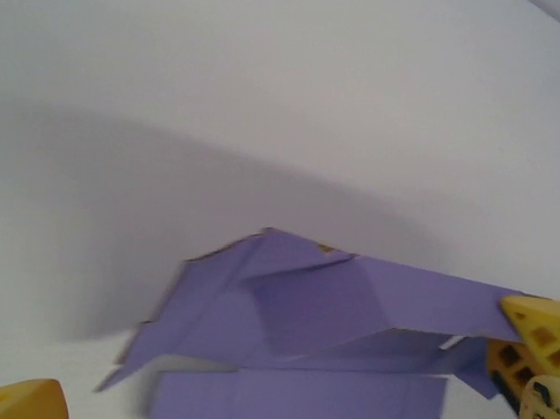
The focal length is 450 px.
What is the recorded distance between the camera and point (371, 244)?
1.111 ft

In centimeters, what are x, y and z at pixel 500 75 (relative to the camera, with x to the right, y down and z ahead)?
(24.5, -14.8, 50.3)

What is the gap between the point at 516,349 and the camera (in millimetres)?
241

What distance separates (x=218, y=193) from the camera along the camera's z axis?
0.28 metres

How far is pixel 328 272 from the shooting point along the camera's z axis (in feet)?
0.64

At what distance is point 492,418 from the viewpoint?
37.8 centimetres

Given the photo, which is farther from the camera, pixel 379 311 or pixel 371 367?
pixel 371 367

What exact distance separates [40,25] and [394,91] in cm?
26.9

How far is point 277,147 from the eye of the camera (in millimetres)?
309

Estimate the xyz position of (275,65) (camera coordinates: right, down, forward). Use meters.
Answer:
(-0.003, -0.101, 0.323)

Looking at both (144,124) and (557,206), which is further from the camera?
(557,206)

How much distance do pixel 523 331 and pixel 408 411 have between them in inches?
5.14

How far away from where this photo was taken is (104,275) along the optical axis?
0.23 meters

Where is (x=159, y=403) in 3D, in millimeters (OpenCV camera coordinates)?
(-62, 101, 231)

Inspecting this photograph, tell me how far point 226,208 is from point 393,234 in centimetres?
14.5

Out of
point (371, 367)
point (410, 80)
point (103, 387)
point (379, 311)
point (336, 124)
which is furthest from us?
point (410, 80)

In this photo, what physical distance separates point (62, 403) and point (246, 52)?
0.26 meters

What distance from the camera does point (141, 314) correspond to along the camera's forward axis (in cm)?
23.6

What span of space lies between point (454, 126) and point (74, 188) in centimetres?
34.3

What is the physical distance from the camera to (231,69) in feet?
0.99

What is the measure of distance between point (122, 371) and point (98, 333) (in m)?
0.02

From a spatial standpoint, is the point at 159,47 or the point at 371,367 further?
the point at 371,367

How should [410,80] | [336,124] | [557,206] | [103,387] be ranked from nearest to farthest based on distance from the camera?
[103,387]
[336,124]
[410,80]
[557,206]
